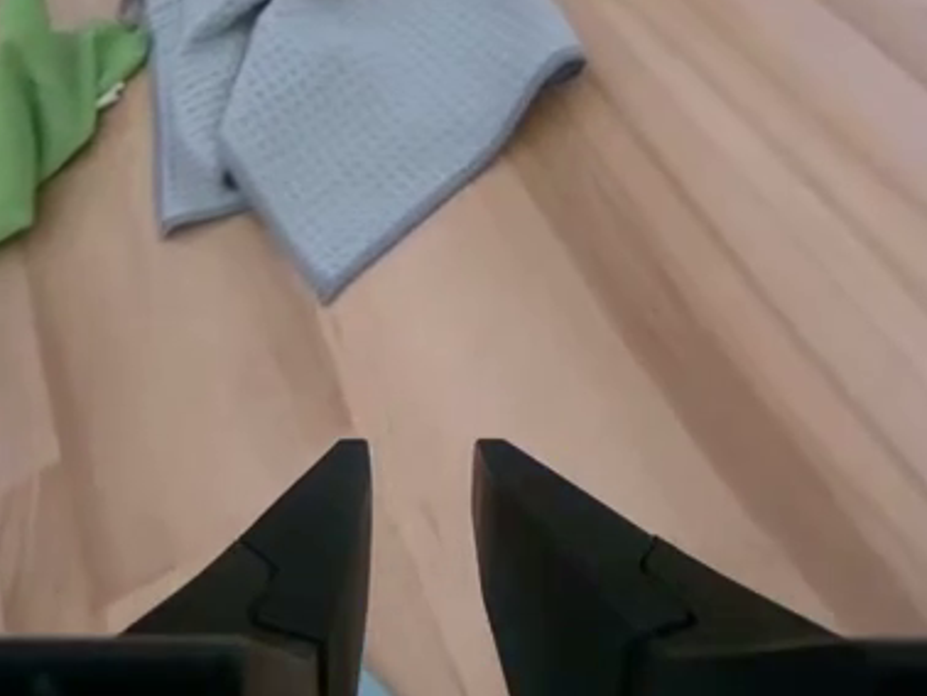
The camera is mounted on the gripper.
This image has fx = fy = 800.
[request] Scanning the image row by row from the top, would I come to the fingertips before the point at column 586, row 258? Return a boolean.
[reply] False
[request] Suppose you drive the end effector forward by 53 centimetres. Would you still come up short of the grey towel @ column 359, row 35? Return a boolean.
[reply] False
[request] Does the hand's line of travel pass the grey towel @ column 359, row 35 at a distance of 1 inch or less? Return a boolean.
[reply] False
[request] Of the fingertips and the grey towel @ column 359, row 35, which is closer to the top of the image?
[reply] The grey towel @ column 359, row 35
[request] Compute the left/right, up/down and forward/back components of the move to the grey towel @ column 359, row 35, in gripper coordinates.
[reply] Left: 0.9 centimetres / up: 5.7 centimetres / forward: 33.1 centimetres
